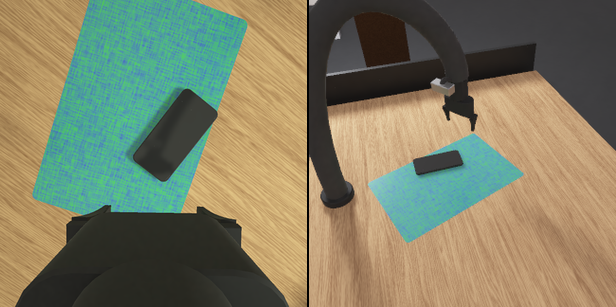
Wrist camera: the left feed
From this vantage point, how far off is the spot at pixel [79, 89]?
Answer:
~254 millimetres.
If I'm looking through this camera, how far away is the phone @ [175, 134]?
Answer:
~252 millimetres.
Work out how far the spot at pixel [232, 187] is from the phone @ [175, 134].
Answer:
~137 millimetres.
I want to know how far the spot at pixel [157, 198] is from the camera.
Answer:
~267 millimetres.
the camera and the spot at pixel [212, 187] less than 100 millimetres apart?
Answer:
No.
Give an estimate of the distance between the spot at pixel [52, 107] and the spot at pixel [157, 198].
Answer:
~236 millimetres.
